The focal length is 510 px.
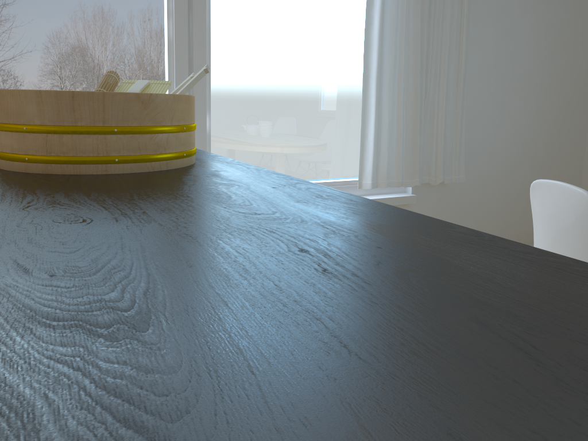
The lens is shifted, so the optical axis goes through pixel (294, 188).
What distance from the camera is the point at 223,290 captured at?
34 cm

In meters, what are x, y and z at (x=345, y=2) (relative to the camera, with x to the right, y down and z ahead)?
(0.28, -1.02, 2.80)

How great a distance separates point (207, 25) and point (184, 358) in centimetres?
238

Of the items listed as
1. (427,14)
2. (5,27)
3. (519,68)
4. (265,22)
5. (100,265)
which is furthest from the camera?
(519,68)

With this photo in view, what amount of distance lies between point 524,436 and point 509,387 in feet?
0.12

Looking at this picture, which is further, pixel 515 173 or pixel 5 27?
pixel 515 173

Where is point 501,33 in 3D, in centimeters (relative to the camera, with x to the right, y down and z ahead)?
(133, -100, 327)

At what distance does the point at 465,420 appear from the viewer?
0.68 ft

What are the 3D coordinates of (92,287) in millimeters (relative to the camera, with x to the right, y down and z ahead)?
(-136, 67, 342)

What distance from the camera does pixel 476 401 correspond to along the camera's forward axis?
222 mm

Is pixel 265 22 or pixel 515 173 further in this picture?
pixel 515 173

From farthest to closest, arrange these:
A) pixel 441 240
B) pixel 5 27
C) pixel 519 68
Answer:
pixel 519 68
pixel 5 27
pixel 441 240

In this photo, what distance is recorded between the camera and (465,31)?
3.02 metres

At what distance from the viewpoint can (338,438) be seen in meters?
0.19

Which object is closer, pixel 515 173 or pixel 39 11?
pixel 39 11

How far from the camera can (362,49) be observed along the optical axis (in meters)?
2.90

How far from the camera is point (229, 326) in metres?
0.29

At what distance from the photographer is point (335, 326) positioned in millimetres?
292

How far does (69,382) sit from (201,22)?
237 centimetres

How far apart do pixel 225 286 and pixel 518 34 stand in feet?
11.6

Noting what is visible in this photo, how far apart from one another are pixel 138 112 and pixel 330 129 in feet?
6.80

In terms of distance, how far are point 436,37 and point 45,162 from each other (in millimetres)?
2567

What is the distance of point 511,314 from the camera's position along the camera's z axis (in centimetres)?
32
